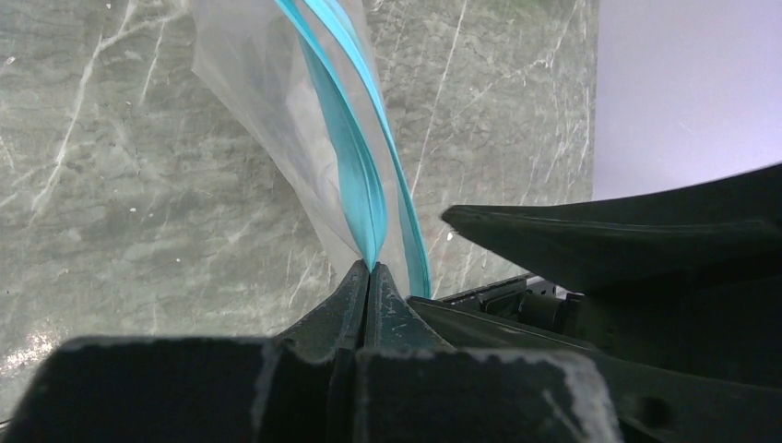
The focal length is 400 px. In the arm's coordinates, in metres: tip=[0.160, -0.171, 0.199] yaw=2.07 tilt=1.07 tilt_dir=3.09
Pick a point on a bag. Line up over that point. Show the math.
Bag: pixel (283, 64)
Where the gripper would land: (199, 238)
Error right in the picture ≈ 0.063 m
Error up in the picture ≈ 0.139 m
Picture right, in the arm's axes = (cos(yaw), sin(yaw)) = (cos(2.07), sin(2.07)) = (-0.479, 0.878)
Picture up, in the arm's axes = (-sin(yaw), cos(yaw)) = (-0.878, -0.479)
Move = error right × picture right + error up × picture up = 0.063 × (-0.479, 0.878) + 0.139 × (-0.878, -0.479) = (-0.152, -0.011) m
Goal = tip + move = (0.160, -0.171) + (-0.152, -0.011) = (0.008, -0.182) m
Length of the move = √((-0.152)² + (-0.011)²) = 0.152 m
Lined up already (within 0.02 m)? 0.152 ≥ 0.02, so no
